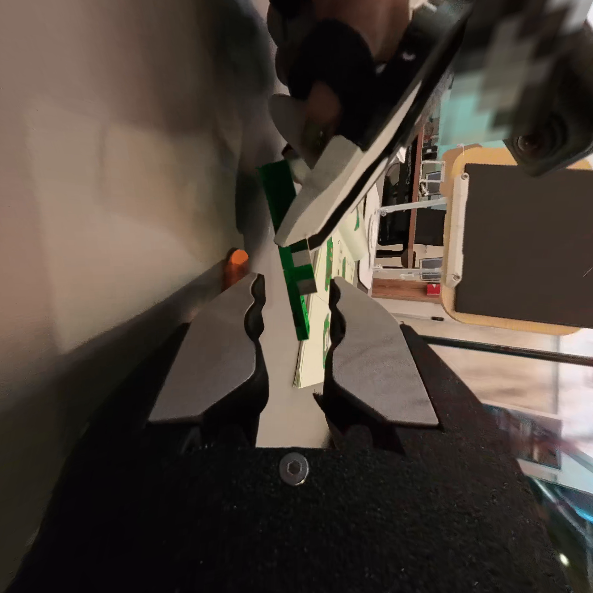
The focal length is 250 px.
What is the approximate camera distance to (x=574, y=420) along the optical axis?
109.15 inches

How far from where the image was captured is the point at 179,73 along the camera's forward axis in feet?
0.35

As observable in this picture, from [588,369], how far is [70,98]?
4353 millimetres

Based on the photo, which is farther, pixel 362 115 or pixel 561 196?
pixel 561 196

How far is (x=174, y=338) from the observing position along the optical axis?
3.37 inches

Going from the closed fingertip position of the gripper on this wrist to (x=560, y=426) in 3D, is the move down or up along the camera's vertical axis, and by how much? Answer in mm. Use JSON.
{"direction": "down", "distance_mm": 1493}

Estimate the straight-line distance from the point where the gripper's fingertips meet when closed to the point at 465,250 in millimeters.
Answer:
443

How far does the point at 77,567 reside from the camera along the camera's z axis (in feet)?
0.12

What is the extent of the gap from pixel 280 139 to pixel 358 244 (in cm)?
23.3

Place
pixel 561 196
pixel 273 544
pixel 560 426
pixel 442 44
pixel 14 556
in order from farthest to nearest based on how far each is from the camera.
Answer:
pixel 560 426, pixel 561 196, pixel 442 44, pixel 14 556, pixel 273 544

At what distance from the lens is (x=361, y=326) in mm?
92

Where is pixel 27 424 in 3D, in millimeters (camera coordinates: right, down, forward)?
(-77, 37, 71)

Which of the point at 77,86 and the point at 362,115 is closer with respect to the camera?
the point at 77,86

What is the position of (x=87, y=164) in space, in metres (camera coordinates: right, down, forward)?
(-0.066, -0.042, 0.079)

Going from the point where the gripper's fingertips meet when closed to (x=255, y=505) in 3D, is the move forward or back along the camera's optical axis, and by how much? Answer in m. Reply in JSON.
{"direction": "back", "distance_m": 0.099}

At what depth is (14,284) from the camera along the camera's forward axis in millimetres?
67

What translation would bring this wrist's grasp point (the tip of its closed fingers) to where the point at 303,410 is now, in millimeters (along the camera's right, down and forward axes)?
(8, 134, 128)

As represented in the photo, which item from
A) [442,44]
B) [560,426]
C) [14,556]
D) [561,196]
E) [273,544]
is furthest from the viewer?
[560,426]

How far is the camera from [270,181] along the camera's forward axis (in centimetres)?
13.3

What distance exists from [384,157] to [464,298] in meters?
0.39

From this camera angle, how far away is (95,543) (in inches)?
1.58

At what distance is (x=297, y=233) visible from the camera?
0.12 metres

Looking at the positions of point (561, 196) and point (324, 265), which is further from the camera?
point (561, 196)

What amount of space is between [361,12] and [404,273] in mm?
456

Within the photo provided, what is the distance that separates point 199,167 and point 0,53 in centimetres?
6.3

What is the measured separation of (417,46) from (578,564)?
19.255 feet

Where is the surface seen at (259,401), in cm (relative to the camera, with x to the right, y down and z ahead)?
(-1.1, 3.1, 7.3)
